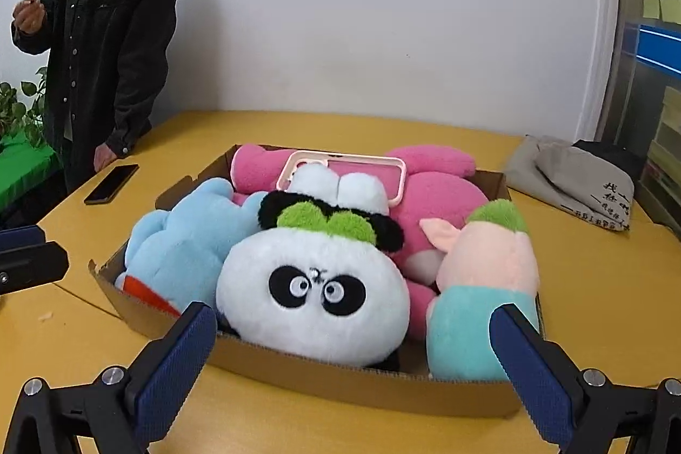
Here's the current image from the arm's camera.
### Is the pink plush toy at (x=436, y=190)'s center x pixel coordinate greater than the panda plush's? Return JSON.
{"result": "yes"}

### Which of the panda plush or the phone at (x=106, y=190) could a straight wire from the camera reach only using the longer length? Return JSON.
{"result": "the phone"}

### Using clock directions with 12 straight ahead, is the blue plush toy at (x=178, y=249) nearer 9 o'clock or 3 o'clock for someone in front of the camera facing it? Return JSON.
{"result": "3 o'clock"}

### If this photo were rotated 90 degrees clockwise, would the panda plush be below or above the pink plush toy at (x=436, y=190)? Return JSON.
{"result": "above"}

### Which way does the phone travel if it's shoved outward, away from the photo's middle, left or right? Return JSON.
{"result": "left"}

